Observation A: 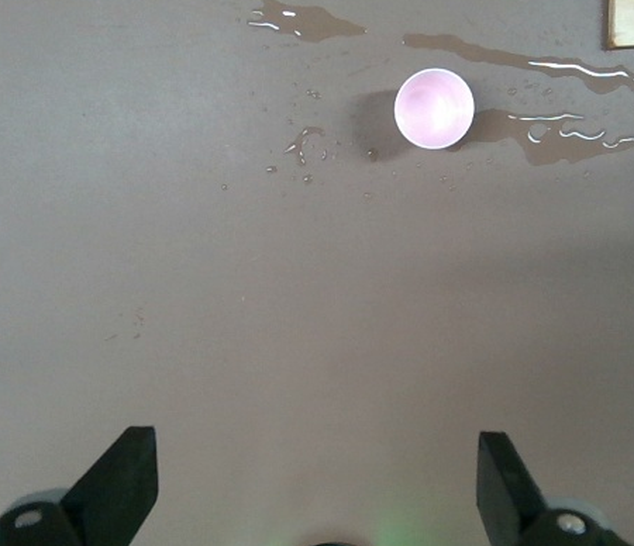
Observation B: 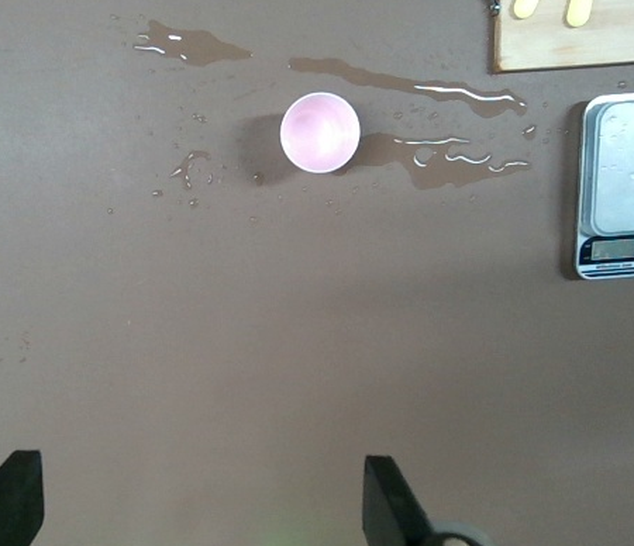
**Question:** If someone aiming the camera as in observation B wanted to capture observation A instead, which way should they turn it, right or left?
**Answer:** left

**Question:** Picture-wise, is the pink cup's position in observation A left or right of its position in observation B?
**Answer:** right

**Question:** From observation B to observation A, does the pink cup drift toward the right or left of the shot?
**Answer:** right

